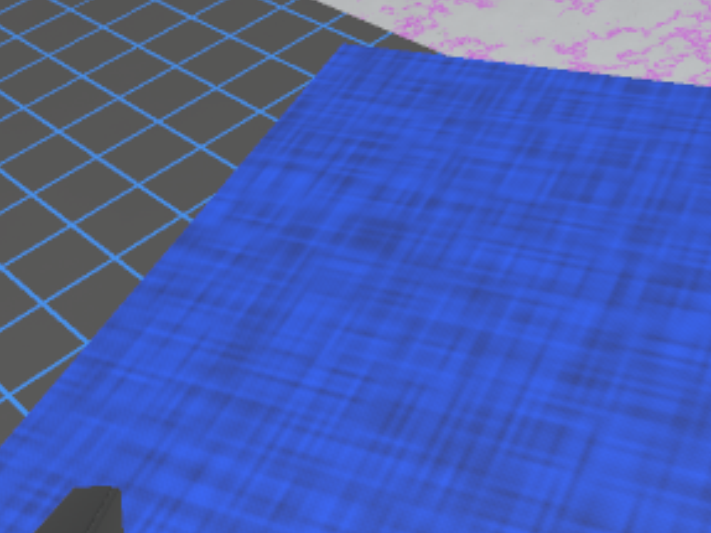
Q1. Check if point (672, 415) is closer to camera than point (667, 107).
A1. Yes

Q2. Find the depth of point (70, 73).
A2. 0.431 m

Q3. Please report the distance between the lens and point (182, 420).
A3. 0.291 m

Q4. How far does point (35, 167) lie from the point of view of this shot?
A4. 0.387 m

